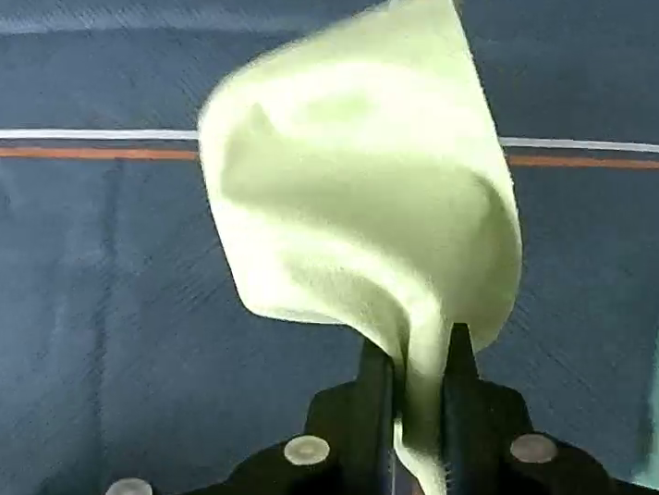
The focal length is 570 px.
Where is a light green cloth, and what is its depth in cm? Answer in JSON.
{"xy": [356, 171], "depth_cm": 11.0}
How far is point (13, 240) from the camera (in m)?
0.164
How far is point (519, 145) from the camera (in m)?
0.205
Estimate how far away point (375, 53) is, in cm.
11.2
